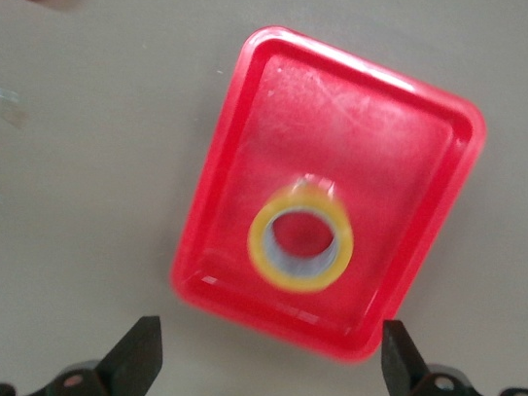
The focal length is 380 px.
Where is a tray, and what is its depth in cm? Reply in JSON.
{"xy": [345, 111], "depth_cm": 40.9}
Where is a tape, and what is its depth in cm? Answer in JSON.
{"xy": [299, 242], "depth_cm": 45.0}
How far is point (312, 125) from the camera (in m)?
0.416
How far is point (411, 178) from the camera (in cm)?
42.3
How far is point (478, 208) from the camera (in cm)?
42.8
